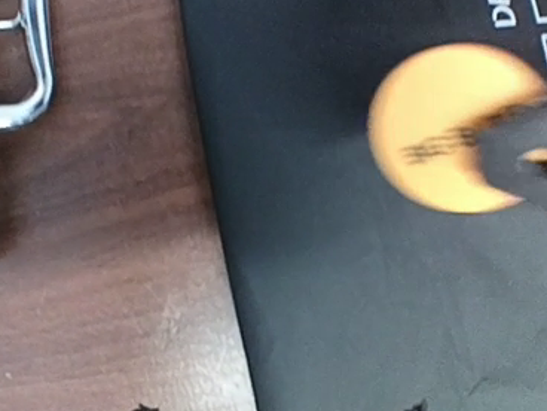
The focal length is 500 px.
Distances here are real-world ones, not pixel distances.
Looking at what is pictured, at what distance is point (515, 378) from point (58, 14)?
245 mm

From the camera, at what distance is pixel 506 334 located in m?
0.196

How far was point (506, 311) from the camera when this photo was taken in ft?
0.640

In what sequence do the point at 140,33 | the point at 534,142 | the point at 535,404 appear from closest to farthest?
the point at 534,142
the point at 140,33
the point at 535,404

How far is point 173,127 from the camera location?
0.179 meters

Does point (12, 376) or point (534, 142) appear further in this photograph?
point (12, 376)

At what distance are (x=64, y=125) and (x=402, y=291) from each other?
0.143m

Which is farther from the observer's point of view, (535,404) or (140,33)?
(535,404)

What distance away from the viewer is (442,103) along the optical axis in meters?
0.122

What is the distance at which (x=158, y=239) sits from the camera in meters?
0.182

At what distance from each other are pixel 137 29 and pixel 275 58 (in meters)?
0.053

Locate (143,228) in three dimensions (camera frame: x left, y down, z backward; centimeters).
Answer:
(4.8, 0.9, -18.1)

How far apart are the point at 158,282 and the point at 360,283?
0.249 feet

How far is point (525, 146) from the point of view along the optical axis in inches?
4.35

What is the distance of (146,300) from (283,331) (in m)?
0.053

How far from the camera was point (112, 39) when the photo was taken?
17.3cm

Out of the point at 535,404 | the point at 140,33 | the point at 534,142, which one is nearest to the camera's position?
the point at 534,142

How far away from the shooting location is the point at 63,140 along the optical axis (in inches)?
6.91

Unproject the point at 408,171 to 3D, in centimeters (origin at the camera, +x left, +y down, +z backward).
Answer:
(-3.7, -0.9, -13.3)

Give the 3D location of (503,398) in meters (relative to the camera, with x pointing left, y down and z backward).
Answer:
(-0.103, 0.088, -0.198)

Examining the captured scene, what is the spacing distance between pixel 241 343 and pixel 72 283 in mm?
70

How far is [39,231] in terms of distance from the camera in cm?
17.8
